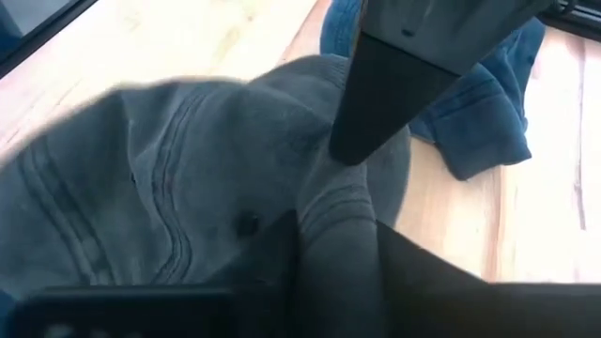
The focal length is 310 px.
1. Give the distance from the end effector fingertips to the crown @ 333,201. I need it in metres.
~0.016 m
